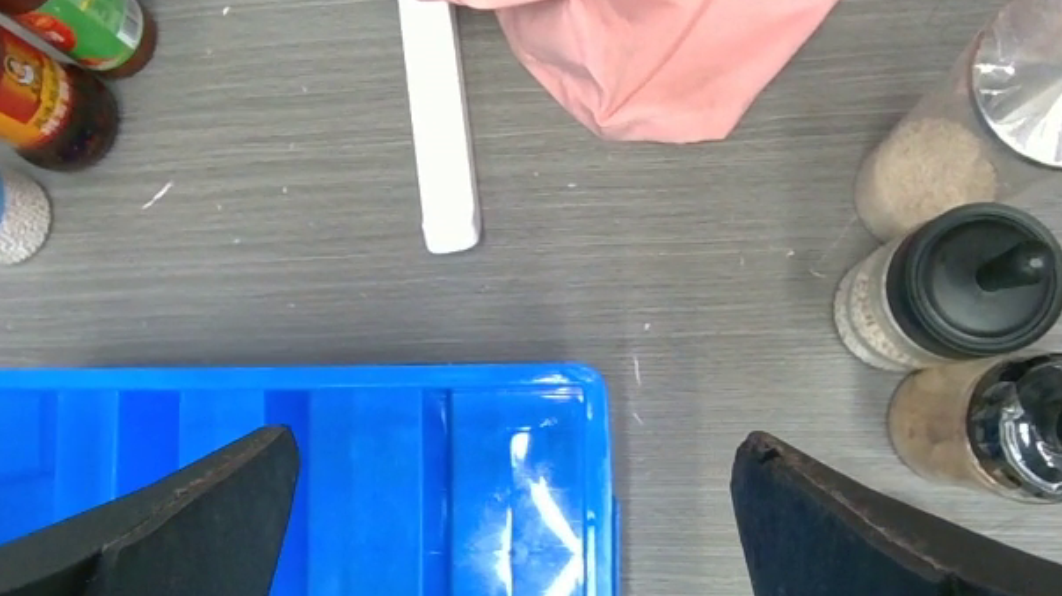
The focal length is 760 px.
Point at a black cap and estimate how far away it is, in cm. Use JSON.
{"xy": [978, 268], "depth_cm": 29.7}
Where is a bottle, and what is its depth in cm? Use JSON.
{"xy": [1036, 429], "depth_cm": 28.8}
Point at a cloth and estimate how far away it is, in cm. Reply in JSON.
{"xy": [658, 13], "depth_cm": 42.2}
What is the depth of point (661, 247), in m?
0.43
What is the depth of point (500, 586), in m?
0.42
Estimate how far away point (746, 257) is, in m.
0.42
